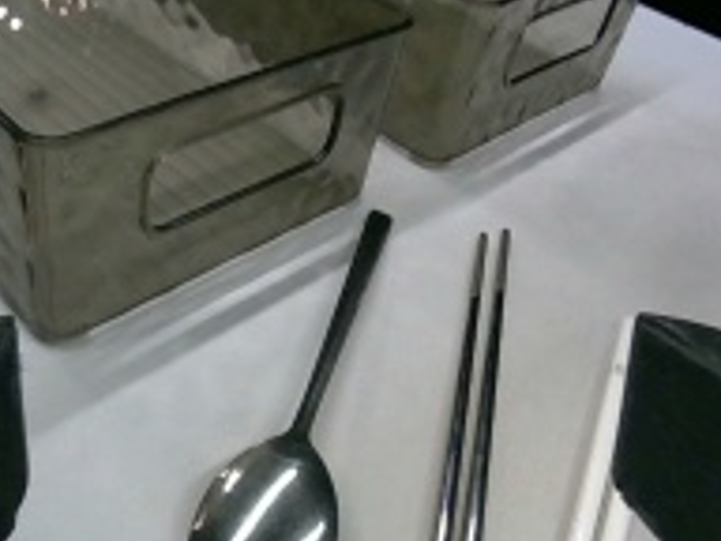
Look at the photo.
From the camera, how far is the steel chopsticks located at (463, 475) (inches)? 9.6
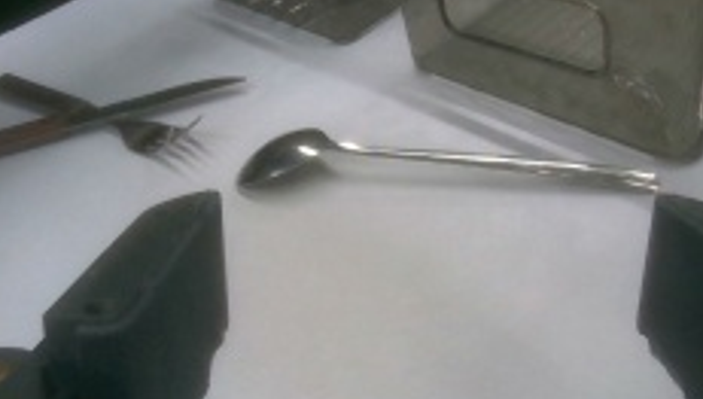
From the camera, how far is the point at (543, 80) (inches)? 10.8
